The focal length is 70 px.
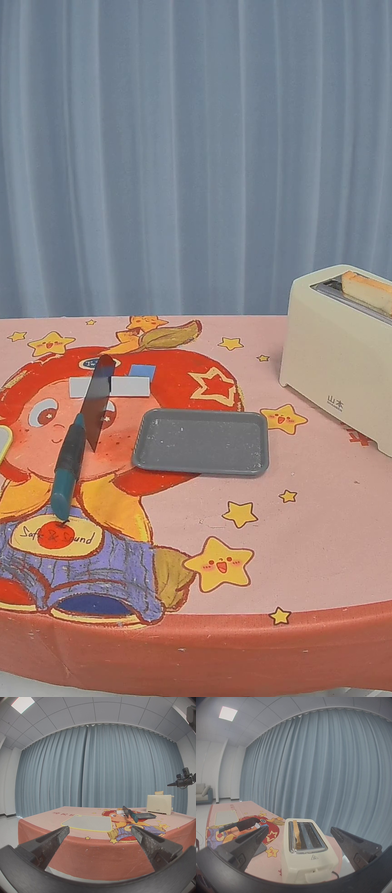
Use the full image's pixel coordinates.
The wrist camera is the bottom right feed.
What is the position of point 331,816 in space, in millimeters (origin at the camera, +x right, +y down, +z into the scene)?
(497, 290, 786)

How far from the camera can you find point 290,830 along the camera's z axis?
212 millimetres

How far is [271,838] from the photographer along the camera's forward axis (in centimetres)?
33.3

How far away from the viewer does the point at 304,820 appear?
28.0 centimetres

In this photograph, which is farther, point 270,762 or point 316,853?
point 270,762

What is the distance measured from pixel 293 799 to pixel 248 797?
78.87 inches

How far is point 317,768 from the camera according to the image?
88.8cm

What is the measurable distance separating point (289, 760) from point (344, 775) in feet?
3.214

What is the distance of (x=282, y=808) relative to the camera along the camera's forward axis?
4.140 ft

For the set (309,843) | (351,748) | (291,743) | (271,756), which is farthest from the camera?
(271,756)

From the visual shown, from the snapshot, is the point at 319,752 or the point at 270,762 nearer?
the point at 319,752

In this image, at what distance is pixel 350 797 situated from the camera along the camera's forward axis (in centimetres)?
67.3

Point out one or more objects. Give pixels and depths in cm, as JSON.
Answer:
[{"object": "toaster", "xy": [308, 850], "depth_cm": 13.1}]

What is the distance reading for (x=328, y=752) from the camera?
0.779 m

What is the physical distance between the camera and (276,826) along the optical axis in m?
0.452

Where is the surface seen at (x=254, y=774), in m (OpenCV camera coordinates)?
(-1.232, -0.646, 1.876)

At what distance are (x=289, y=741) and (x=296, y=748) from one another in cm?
25.4

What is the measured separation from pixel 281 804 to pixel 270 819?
749 mm
